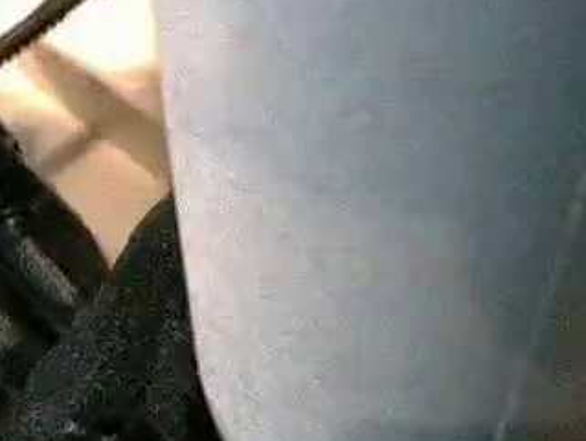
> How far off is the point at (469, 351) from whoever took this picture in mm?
approx. 58 mm
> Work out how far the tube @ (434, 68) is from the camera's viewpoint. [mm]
approx. 44 mm
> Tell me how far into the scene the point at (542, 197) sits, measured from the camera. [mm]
approx. 49 mm
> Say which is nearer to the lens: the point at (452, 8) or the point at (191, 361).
the point at (452, 8)
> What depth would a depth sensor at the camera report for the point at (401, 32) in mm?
approx. 43 mm
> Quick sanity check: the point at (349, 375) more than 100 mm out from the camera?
no
